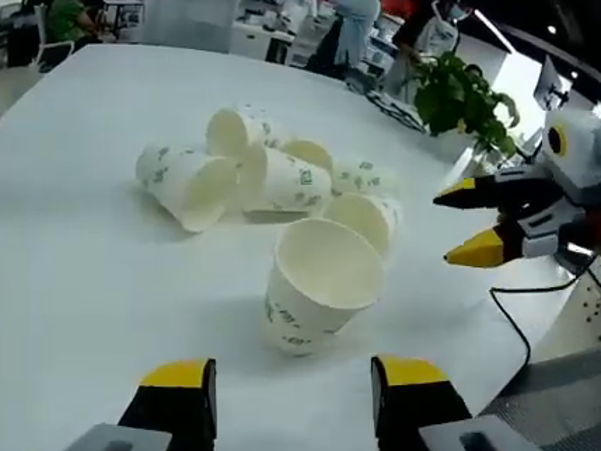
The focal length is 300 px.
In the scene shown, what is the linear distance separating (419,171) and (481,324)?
1.324ft

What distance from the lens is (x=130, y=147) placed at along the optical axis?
0.336 m

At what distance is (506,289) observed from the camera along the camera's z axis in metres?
0.378

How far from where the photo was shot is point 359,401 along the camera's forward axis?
0.195 m

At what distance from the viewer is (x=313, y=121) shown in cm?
62.2

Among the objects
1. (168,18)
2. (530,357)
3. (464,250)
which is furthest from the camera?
(168,18)

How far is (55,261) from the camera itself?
185 mm

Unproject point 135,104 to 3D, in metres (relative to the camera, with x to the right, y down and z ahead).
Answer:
(-0.290, -0.214, 0.434)

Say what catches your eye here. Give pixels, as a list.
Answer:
- upright white paper cup (318, 297)

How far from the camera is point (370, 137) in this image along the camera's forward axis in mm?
676

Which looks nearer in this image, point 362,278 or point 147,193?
point 362,278

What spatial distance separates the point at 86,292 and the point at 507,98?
3.277ft

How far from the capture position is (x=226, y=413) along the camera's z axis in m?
0.159

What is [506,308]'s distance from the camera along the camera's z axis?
34.7 cm

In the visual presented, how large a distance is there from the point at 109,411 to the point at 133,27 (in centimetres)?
435.1

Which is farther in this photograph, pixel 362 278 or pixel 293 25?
pixel 293 25

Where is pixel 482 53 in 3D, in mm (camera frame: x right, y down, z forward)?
(3835, -3558, 4570)

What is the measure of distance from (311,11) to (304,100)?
3.524 meters
